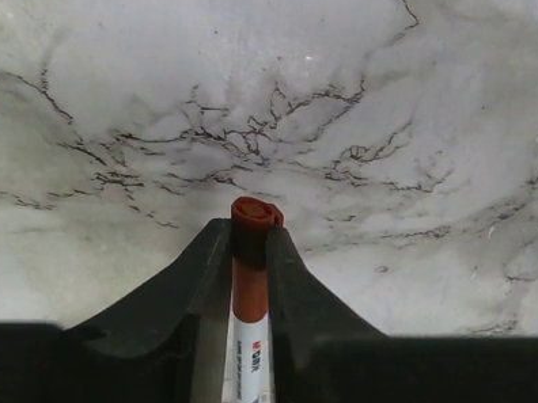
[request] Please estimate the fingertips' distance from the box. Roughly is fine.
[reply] I don't see the box anywhere in the frame.
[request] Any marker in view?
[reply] yep
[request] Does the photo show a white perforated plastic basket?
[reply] nope
